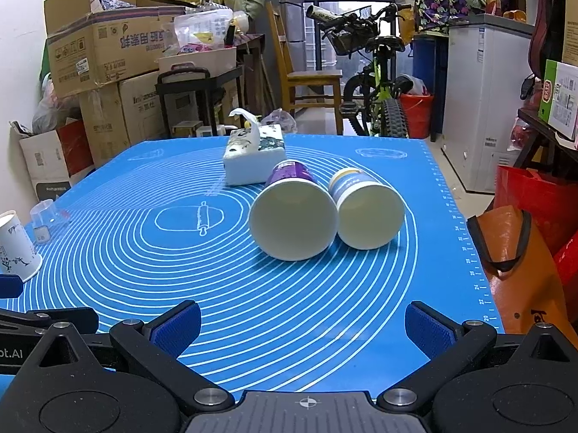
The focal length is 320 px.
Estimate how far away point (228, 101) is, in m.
1.45
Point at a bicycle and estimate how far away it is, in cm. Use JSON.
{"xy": [352, 32], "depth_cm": 124.3}
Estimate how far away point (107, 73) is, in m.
0.69
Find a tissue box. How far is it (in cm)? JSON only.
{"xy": [247, 163], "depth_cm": 43.0}
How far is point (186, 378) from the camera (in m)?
0.06
